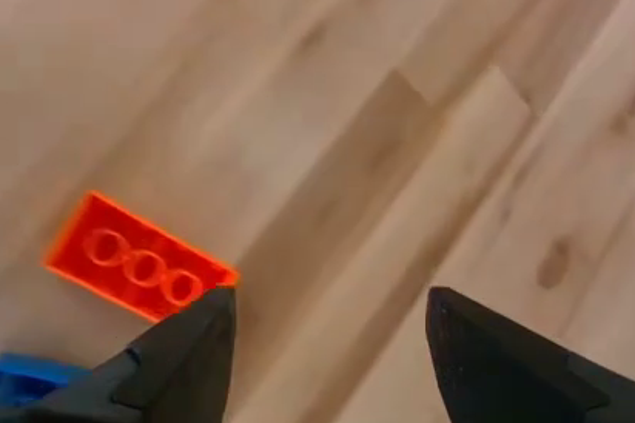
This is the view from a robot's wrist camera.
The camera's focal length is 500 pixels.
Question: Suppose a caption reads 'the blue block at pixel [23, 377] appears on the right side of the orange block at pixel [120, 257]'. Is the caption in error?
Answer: yes

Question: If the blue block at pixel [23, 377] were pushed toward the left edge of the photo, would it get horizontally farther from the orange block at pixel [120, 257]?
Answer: yes

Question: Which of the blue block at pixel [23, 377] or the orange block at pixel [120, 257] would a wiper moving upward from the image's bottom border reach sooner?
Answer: the blue block

